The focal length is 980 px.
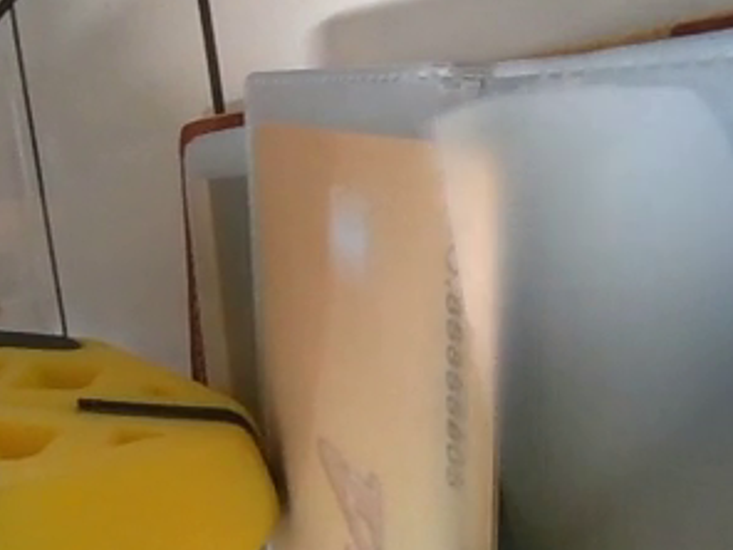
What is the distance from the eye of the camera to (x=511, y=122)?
0.080 meters

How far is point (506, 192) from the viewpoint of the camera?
0.080 metres

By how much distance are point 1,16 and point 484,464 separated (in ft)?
0.680

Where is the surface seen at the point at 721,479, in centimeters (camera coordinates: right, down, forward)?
(2.6, 1.5, 6.8)

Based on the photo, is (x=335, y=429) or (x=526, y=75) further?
(x=335, y=429)

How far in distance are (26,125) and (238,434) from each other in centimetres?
14.5

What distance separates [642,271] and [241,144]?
0.260 feet

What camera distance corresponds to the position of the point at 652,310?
71 millimetres

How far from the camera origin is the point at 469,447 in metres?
0.084

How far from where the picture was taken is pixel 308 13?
0.431 ft

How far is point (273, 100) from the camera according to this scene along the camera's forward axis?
120 millimetres

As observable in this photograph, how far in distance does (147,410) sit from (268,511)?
2.0cm

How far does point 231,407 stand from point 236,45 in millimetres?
54

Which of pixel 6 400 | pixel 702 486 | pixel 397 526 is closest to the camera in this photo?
pixel 702 486

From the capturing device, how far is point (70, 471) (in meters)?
0.110

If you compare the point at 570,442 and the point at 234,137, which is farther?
the point at 234,137

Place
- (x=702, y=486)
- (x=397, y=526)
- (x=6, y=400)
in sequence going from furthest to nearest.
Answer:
(x=6, y=400)
(x=397, y=526)
(x=702, y=486)

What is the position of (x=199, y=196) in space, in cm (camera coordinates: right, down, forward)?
(-2.5, -1.2, 15.2)

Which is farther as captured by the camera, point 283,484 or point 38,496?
point 283,484

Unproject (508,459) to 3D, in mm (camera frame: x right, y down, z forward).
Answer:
(13, 16, 85)

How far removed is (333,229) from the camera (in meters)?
0.106

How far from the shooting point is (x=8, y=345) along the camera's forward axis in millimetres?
148

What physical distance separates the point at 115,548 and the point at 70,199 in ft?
0.407
